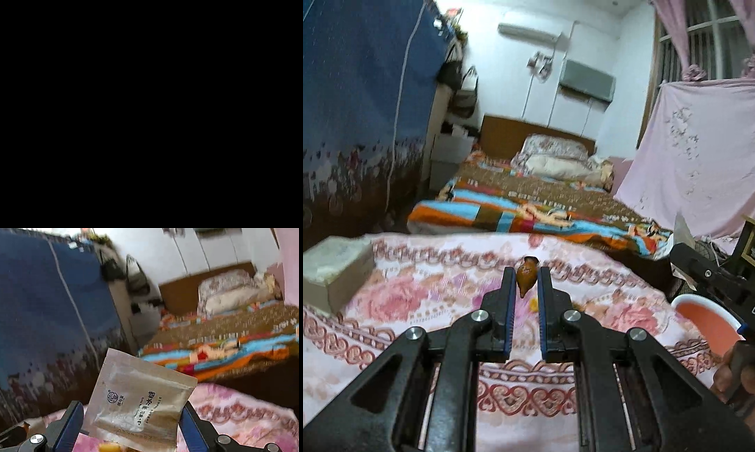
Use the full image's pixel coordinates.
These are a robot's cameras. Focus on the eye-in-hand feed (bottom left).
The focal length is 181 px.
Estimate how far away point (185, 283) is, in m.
2.229
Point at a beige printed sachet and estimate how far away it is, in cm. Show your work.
Location: (140, 406)
Edge pixels: (93, 390), (180, 417)
Apparent size = √((180 - 93)² + (417 - 390)²) = 91 px
Physical size ≈ 6.0 cm
Distance = focal length · physical size / apparent size = 181 · 6.0 / 91 = 11.9 cm
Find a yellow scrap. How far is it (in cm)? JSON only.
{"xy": [111, 450], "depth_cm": 22.3}
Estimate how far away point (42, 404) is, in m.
0.887
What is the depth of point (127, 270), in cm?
249.0
